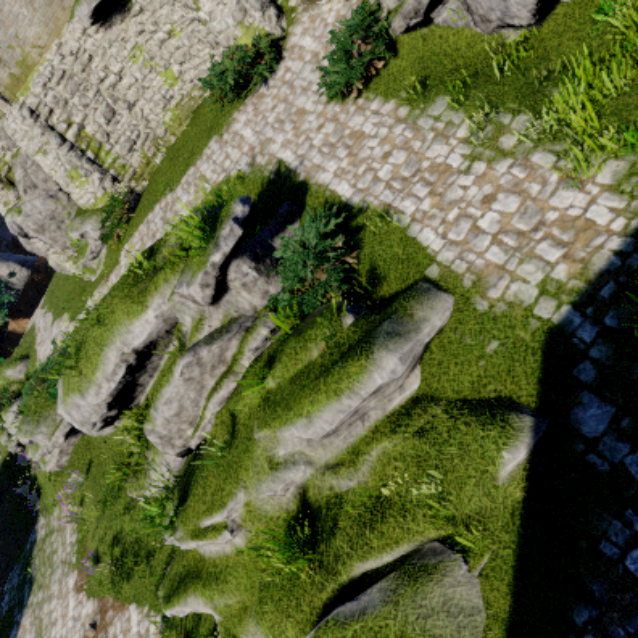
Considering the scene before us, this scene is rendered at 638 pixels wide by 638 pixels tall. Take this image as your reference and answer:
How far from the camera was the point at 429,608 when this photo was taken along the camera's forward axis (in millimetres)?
5014

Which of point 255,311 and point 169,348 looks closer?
point 255,311

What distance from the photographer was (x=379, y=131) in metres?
9.96

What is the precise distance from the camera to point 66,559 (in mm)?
16964

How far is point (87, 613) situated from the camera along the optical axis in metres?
14.5

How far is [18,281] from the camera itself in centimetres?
3926

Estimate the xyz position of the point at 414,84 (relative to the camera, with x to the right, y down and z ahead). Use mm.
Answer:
(1850, -4369, 9801)

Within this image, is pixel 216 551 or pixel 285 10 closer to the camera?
pixel 216 551

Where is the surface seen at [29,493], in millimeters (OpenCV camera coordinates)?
(-12303, 7603, 23029)

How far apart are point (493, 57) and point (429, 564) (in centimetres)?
823

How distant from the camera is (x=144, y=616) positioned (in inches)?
491

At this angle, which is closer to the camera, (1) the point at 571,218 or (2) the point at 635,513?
(2) the point at 635,513

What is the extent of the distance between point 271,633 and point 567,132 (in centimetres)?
733

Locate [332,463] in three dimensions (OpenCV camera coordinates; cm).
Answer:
(21, 195, 683)

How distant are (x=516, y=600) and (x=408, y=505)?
61.6 inches

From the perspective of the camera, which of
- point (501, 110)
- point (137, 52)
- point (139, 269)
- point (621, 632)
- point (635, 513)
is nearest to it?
point (621, 632)

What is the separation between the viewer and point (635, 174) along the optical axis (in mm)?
5839

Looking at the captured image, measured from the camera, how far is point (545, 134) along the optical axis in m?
7.05

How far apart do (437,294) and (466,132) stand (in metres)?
2.68

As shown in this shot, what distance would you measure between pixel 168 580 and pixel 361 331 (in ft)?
20.2

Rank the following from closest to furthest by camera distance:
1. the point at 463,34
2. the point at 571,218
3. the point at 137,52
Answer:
the point at 571,218 → the point at 463,34 → the point at 137,52

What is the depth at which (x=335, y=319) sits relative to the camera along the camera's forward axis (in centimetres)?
741

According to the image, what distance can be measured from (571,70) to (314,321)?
202 inches
